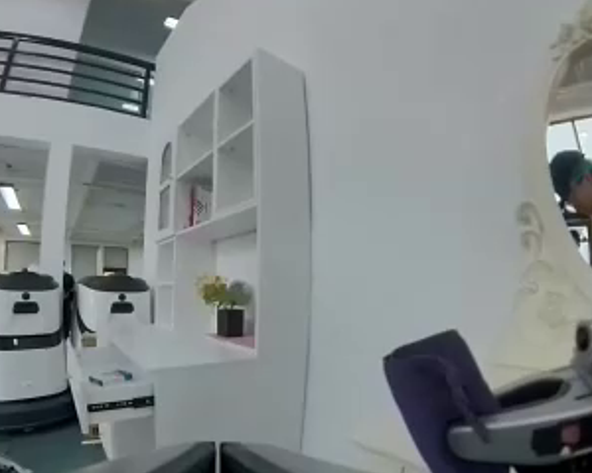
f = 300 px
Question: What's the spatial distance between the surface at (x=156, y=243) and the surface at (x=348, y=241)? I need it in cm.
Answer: 117.4 centimetres

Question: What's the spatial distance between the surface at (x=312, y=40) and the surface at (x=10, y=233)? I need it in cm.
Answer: 700.8 centimetres

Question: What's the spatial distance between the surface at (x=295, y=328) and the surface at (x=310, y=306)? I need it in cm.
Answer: 10.9 centimetres

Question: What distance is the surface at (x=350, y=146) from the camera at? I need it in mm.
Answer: 1070 millimetres

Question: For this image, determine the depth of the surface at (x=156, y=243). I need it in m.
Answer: 1.648 metres

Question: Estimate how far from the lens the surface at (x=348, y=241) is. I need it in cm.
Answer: 103.0 centimetres

